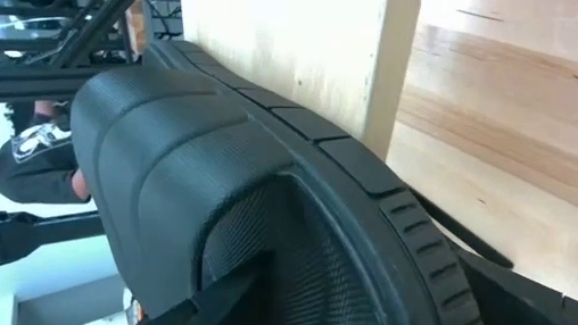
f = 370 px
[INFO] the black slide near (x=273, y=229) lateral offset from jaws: 27 mm left.
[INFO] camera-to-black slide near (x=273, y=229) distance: 97 mm.
